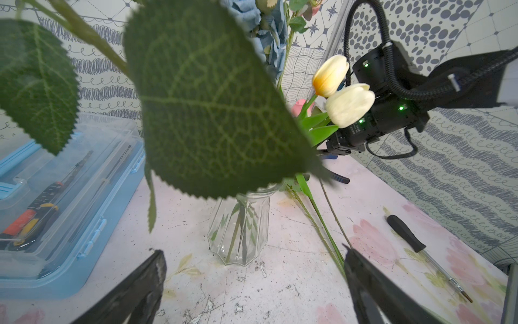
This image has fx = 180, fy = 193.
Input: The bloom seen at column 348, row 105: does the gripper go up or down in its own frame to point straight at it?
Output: Up
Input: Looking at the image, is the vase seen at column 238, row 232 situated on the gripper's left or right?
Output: Left
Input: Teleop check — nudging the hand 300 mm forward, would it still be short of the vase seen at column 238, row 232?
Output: No
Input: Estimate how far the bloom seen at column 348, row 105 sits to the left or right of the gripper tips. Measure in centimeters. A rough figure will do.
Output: 9 cm right
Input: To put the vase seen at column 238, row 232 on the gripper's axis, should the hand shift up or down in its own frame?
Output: Down
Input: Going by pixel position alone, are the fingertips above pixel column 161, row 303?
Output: Yes
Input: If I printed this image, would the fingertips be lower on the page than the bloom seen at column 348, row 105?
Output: Yes
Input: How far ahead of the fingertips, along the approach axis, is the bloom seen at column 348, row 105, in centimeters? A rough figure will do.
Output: 12 cm
